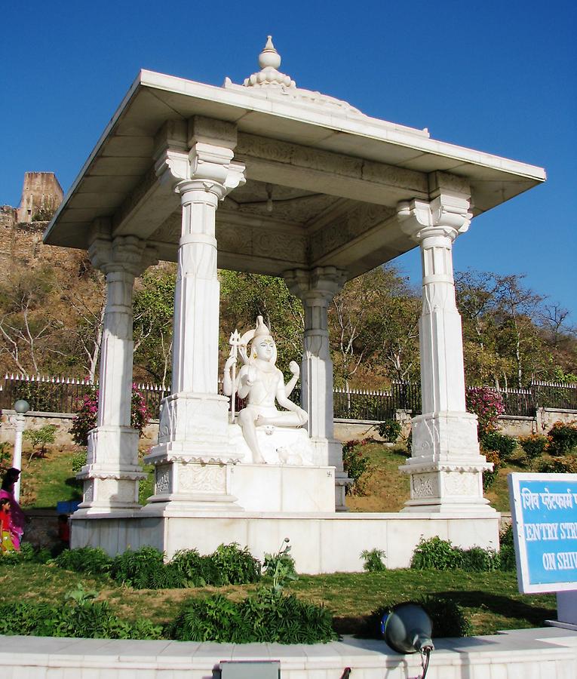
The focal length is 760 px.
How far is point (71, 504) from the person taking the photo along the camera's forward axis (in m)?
16.4

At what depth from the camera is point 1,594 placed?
8.30 metres

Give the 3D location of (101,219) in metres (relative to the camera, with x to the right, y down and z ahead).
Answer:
(-3.56, -2.27, 14.43)

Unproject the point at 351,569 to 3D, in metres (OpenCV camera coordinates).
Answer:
(0.84, 3.09, 10.21)

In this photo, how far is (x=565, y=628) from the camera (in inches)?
252

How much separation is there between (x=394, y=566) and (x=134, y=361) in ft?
87.7

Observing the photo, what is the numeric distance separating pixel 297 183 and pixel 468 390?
15.9m

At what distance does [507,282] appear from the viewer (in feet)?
126

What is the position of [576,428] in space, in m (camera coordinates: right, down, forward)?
(10.36, 3.19, 27.27)

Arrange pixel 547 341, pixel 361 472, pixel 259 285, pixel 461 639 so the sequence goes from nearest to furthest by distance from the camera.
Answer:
pixel 461 639 < pixel 361 472 < pixel 259 285 < pixel 547 341

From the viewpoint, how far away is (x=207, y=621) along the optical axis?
5.63 metres

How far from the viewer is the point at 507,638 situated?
18.9 feet

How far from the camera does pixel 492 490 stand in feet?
74.3

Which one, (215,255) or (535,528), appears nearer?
(535,528)

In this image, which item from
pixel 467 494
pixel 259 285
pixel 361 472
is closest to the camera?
pixel 467 494

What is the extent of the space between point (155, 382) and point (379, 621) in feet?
102

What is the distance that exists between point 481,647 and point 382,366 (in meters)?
32.3

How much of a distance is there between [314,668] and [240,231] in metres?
11.9

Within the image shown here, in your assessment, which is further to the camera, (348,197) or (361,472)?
(361,472)

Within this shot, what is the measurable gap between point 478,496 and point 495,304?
27.8 meters

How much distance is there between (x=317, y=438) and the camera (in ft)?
50.4

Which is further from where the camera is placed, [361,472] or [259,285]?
[259,285]

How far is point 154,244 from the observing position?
14.9 m
